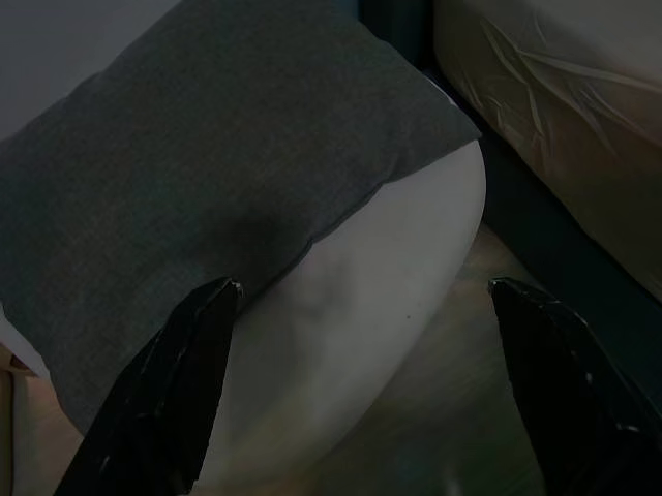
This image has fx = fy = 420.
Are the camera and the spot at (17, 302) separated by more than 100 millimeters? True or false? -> True.
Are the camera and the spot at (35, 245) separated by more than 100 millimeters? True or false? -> True.
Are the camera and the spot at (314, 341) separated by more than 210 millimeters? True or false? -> True.
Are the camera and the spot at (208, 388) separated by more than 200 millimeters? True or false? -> False.
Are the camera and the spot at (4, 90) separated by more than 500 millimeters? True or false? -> False.
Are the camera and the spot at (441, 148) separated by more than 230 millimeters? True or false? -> True.
